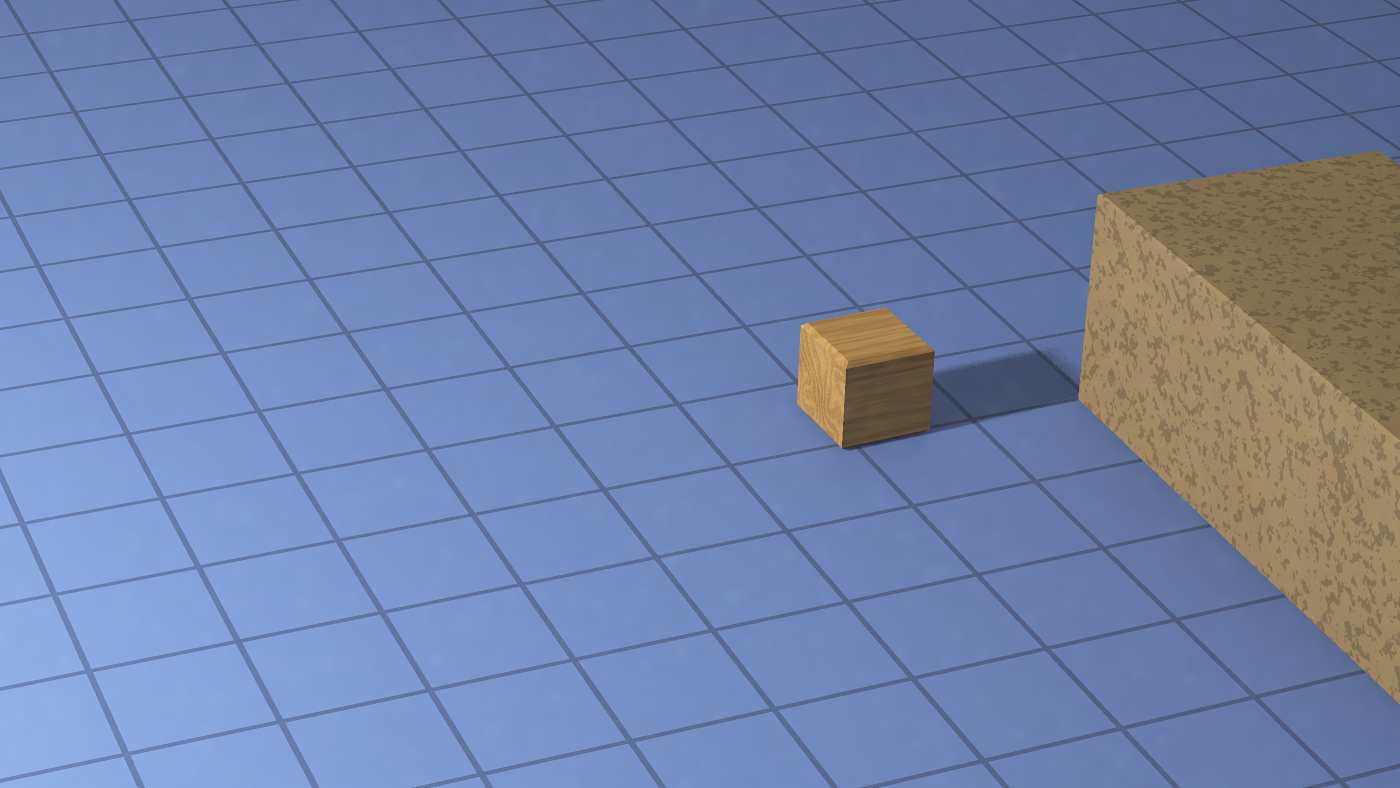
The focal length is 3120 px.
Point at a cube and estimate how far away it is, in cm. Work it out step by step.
Pixel: (865, 377)
Edges: (798, 391), (933, 364)
Apparent span = sqrt((933 - 798)^2 + (391 - 364)^2) = 138 px
Real span ≈ 4.0 cm
Depth = focal length * real span / apparent span = 3120 * 4.0 / 138 = 90.4 cm
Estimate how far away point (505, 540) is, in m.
0.814
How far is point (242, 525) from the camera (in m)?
0.818
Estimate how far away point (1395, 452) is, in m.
0.740
